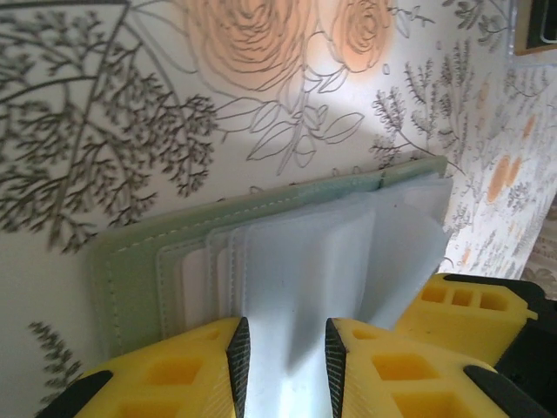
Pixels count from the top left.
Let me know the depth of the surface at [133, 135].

roughly 0.068 m

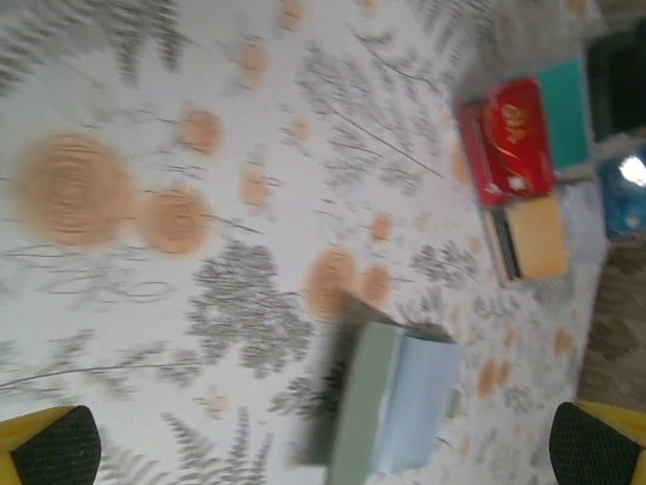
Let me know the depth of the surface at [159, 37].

roughly 0.181 m

